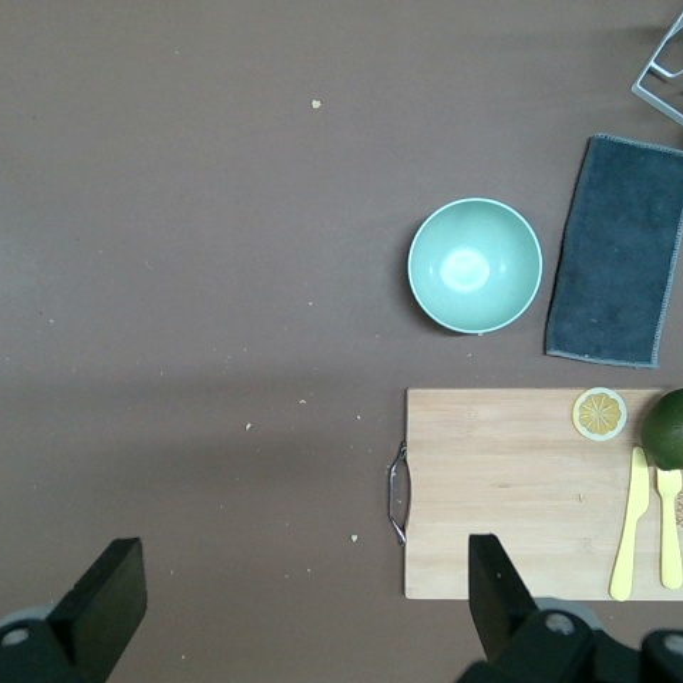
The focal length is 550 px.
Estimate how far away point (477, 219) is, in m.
0.564
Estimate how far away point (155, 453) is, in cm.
61.3
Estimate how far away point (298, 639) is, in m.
0.626
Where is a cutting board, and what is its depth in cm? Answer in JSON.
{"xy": [501, 463], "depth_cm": 60.0}
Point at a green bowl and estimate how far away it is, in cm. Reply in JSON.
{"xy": [475, 263], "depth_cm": 58.5}
